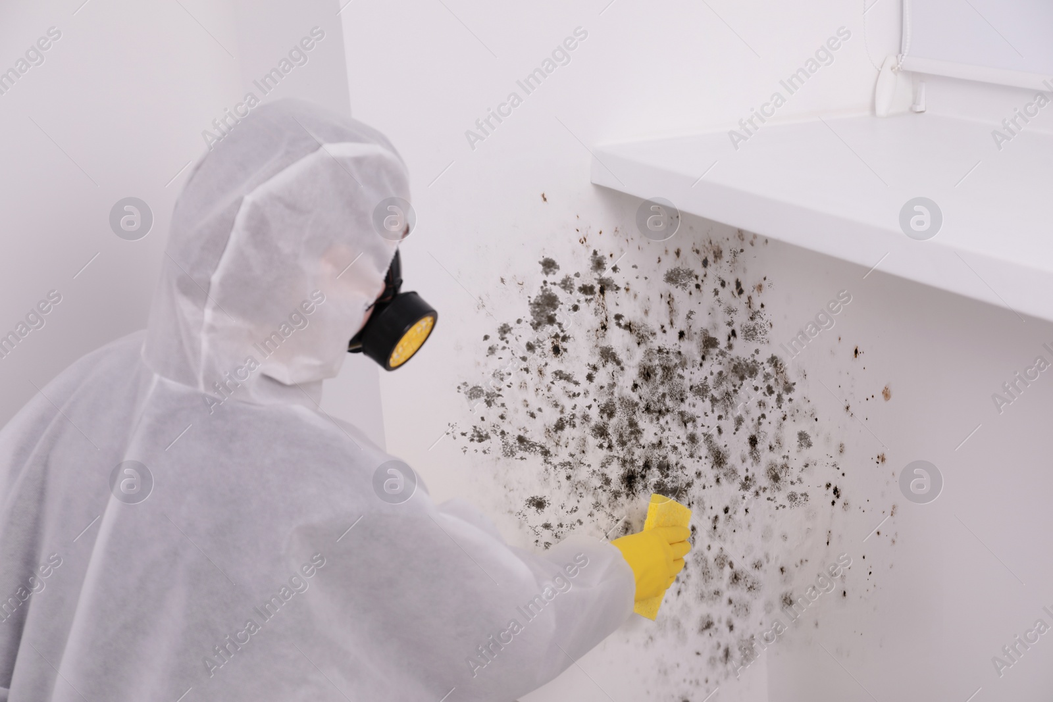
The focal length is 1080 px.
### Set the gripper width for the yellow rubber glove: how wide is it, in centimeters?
10.1

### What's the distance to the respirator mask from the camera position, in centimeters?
98.6

